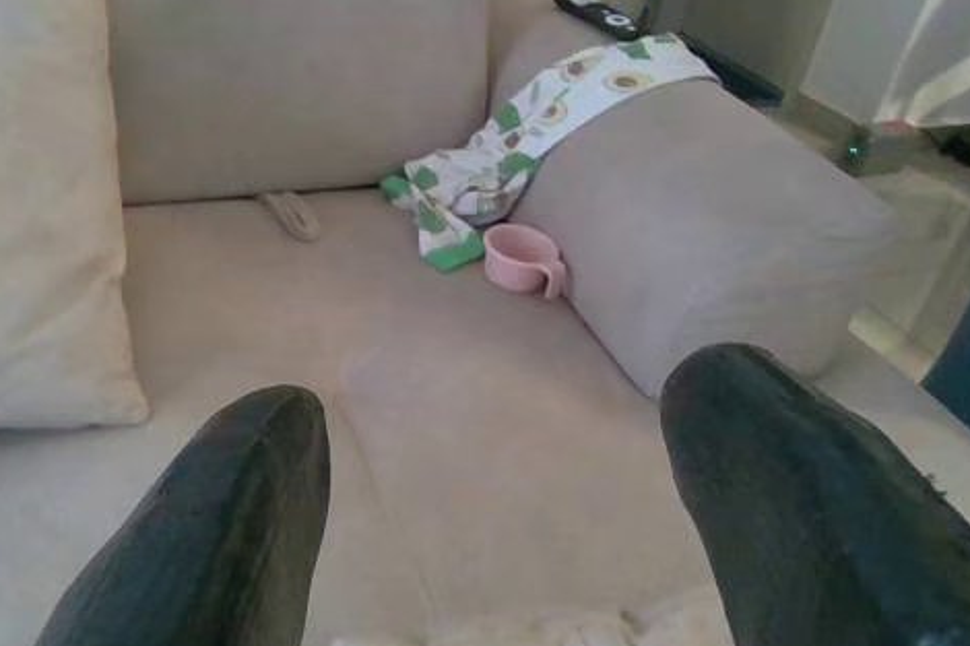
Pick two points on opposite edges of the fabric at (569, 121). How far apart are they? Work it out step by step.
Physical span ≈ 37.6 cm
Endpoints: (418, 227), (682, 43)
Span in pixels = √((682 − 418)² + (227 − 43)²) = 322 px
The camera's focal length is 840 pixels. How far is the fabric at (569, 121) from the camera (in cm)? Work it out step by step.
Depth = focal length × physical span ÷ span in pixels = 840 × 37.6 ÷ 322 = 98.1 cm
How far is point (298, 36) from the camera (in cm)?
92.6
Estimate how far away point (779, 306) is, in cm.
73.5
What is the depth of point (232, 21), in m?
0.899
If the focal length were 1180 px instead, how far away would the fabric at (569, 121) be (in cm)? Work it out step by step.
Depth = focal length × physical span ÷ span in pixels = 1180 × 37.6 ÷ 322 = 137.8 cm
